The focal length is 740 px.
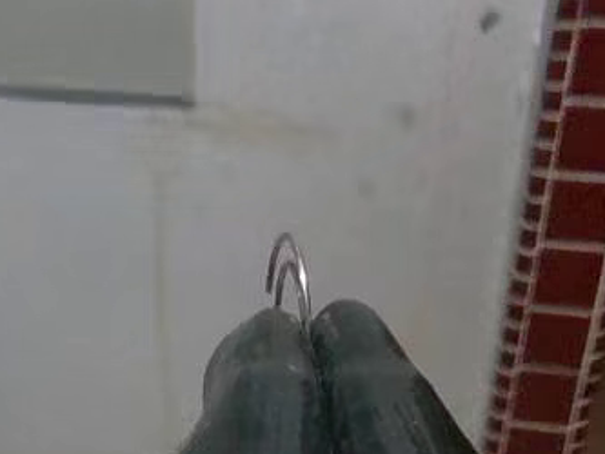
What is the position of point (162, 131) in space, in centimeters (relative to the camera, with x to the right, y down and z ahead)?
(-12.0, -8.0, 62.8)

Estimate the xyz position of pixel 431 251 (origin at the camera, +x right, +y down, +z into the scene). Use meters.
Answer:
(0.103, 0.021, 0.611)

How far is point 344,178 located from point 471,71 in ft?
0.409

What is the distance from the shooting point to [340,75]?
0.595m

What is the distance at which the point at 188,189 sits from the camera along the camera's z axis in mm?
637

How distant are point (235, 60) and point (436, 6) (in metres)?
0.159

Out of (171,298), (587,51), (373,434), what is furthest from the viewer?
(171,298)

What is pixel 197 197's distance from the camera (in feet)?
2.087

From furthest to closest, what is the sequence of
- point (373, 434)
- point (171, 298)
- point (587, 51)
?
point (171, 298) > point (587, 51) > point (373, 434)

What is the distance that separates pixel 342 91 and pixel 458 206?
5.07 inches

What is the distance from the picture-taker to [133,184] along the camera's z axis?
643 millimetres

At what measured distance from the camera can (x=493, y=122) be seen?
58.3cm

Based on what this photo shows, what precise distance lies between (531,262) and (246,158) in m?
0.240

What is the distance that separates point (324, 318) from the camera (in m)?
0.095

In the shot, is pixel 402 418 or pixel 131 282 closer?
pixel 402 418

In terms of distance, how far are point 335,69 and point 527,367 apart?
279mm

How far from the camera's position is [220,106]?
2.018ft

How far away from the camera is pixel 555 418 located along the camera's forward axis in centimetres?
59.7

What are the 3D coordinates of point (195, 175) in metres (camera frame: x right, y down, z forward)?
(-0.093, -0.043, 0.632)

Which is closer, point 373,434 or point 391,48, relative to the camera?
point 373,434

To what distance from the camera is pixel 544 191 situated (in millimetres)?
563

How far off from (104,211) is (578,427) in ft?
1.444
